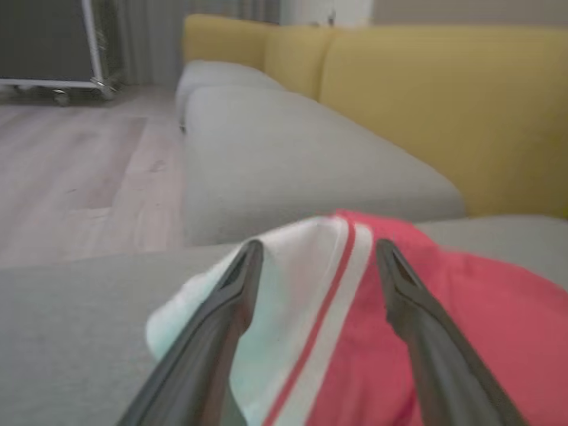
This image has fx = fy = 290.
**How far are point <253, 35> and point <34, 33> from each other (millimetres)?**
1351

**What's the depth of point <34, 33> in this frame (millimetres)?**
1796

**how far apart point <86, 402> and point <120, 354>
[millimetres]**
29

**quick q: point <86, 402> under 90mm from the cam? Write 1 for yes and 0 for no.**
0

